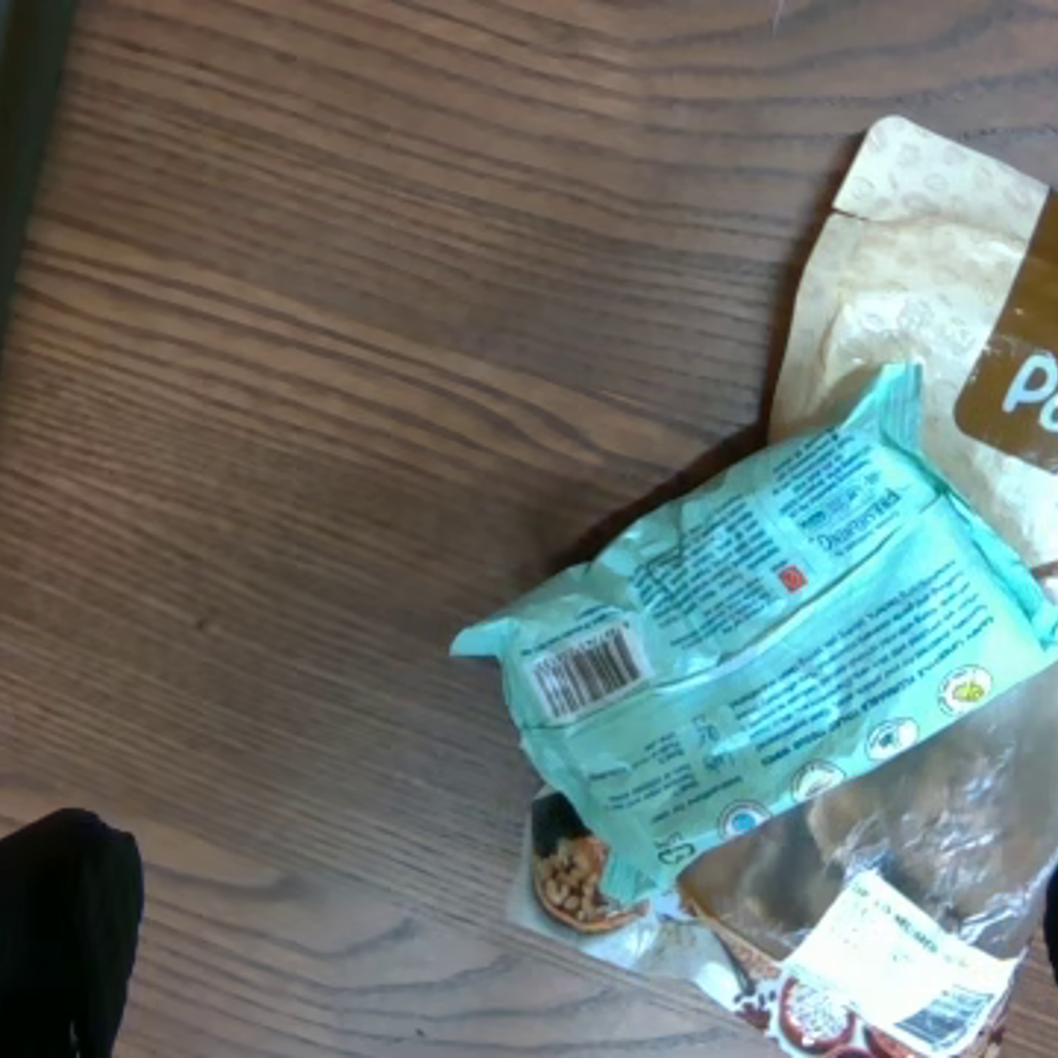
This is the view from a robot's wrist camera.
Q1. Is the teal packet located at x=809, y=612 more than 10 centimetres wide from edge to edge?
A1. No.

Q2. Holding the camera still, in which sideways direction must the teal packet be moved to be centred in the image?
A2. left

